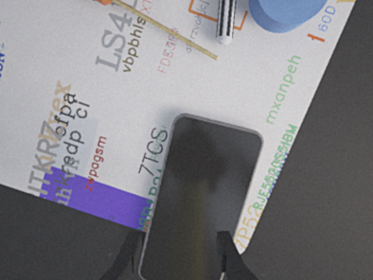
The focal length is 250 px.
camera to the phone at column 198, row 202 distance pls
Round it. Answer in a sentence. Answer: The depth is 19 centimeters.
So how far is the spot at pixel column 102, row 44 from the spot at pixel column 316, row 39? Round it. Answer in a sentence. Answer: They're about 16 centimeters apart.
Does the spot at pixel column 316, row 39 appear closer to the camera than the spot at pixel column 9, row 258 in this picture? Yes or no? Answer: yes
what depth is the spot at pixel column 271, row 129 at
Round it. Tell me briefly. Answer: Close to 19 centimeters.
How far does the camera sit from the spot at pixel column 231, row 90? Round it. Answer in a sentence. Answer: It's 19 centimeters away.
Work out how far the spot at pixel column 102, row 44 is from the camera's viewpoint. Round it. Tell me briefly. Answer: Roughly 18 centimeters from the viewpoint.
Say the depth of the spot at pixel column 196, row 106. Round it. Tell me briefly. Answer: Somewhere near 19 centimeters.
